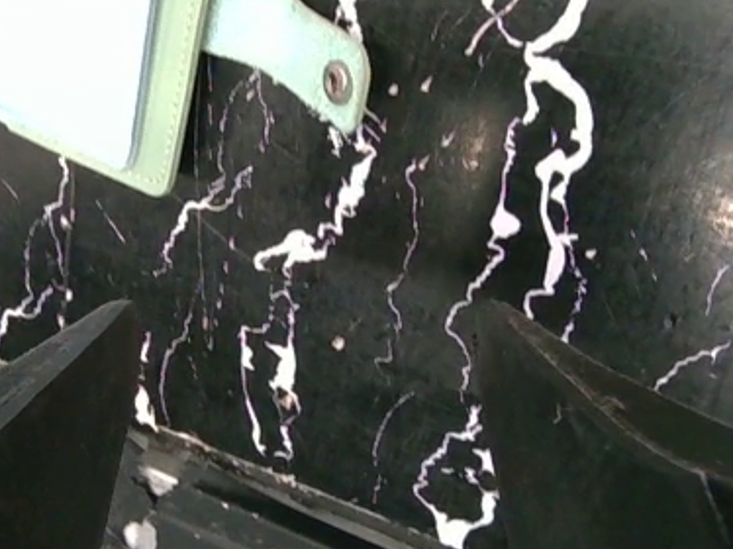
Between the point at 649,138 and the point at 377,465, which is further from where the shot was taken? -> The point at 377,465
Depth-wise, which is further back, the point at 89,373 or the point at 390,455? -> The point at 390,455
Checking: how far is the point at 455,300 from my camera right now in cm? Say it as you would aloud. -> Twenty-one centimetres
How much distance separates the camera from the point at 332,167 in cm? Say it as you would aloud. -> Twenty centimetres
